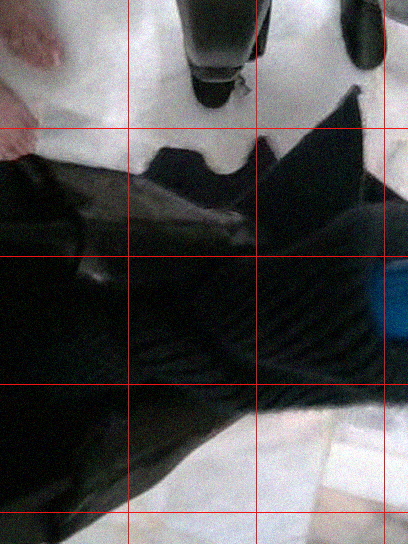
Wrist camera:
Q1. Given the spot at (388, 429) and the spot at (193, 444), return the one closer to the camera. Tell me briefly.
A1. It's the spot at (193, 444).

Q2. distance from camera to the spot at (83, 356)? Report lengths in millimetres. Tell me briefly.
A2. 59 millimetres from the camera.

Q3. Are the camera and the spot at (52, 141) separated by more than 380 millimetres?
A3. Yes.

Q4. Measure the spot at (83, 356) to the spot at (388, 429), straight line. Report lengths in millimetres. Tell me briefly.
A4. The distance is about 1025 millimetres.

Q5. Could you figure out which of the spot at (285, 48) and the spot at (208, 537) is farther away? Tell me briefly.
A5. It would be the spot at (208, 537).

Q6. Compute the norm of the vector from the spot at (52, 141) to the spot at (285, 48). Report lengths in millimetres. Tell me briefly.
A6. Straight line: 422 millimetres.

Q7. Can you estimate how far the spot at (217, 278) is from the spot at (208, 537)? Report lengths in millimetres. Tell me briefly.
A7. That's roughly 1109 millimetres.

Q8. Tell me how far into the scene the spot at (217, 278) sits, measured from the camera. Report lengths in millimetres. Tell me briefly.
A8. Maybe 63 millimetres.

